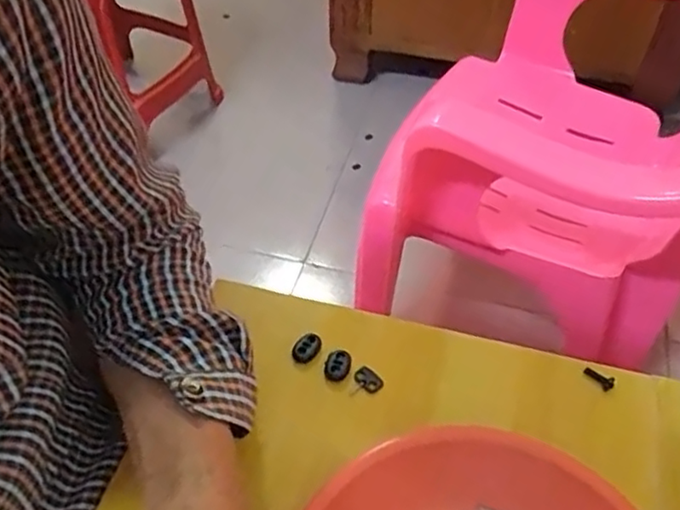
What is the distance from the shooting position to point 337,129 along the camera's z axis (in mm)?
1623

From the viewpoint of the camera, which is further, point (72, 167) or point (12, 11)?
point (72, 167)

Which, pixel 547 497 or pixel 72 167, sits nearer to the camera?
pixel 72 167

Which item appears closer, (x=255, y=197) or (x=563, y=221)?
(x=563, y=221)

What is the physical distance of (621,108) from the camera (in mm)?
891

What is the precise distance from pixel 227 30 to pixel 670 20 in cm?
110.3

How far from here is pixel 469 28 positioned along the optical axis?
3.749 ft

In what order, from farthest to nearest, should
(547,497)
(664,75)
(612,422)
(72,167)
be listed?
(664,75), (612,422), (547,497), (72,167)

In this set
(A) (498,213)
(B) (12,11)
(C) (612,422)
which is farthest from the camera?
(A) (498,213)

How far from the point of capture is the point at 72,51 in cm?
26.8

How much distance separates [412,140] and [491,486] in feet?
1.107

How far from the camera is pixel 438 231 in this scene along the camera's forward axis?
73.9 cm

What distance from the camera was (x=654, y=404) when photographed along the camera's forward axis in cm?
40.2

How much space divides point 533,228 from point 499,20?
0.459 m

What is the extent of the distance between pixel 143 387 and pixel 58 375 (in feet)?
0.203

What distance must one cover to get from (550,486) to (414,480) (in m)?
0.072

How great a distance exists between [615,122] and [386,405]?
635 mm

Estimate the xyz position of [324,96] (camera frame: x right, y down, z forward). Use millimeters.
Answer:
(-40, -398, 1651)

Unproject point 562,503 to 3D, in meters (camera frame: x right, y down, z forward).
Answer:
(0.118, 0.131, 0.346)

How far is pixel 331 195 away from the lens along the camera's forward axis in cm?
160.5

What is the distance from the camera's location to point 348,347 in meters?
0.421

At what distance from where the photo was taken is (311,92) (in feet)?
5.464

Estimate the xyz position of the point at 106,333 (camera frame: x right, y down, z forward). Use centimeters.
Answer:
(-12.6, 4.2, 35.5)
